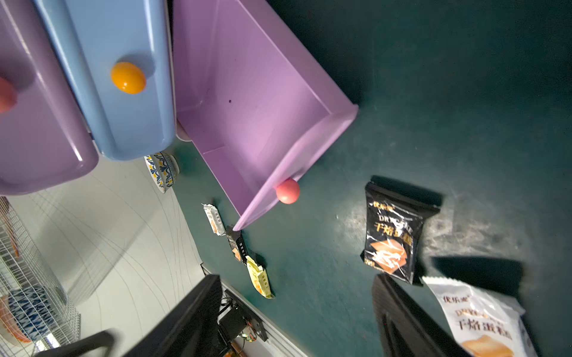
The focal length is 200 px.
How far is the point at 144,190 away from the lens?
26.81 inches

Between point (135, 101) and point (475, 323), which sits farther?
point (135, 101)

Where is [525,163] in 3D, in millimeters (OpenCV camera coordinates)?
(133, -6, 113)

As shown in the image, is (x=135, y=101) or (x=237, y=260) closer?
(x=135, y=101)

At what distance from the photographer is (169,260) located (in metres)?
0.739

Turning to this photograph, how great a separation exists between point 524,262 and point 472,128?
0.280 feet

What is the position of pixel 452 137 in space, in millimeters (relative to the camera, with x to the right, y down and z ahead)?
(107, -23, 131)

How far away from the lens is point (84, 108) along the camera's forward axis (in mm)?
169

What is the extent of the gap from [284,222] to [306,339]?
225mm

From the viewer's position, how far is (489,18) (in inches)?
4.14

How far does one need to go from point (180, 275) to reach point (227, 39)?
2.679ft

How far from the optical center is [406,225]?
15.1 cm

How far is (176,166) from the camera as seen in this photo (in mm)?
557

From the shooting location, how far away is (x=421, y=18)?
12.3 cm

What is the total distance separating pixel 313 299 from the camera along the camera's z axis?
0.301 metres

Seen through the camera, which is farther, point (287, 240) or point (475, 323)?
point (287, 240)

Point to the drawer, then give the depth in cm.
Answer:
[257,117], 24.4 cm

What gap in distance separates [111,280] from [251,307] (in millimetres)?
485
